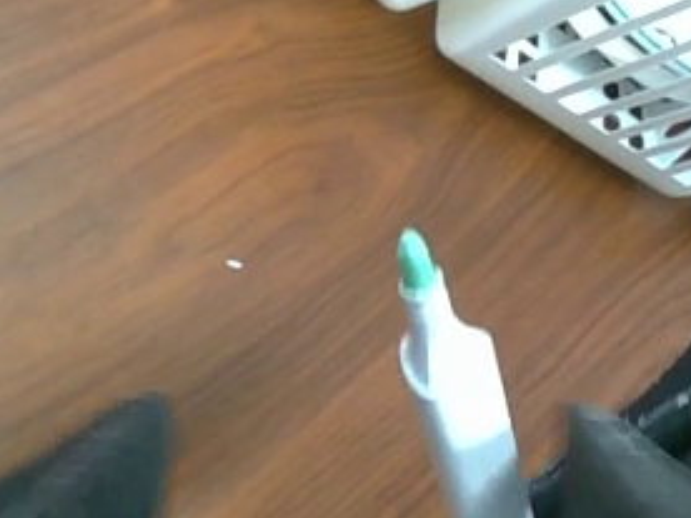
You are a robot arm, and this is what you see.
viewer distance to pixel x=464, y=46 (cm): 41
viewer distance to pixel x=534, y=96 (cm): 44
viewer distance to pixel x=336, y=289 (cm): 36
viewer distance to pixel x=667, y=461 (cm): 11
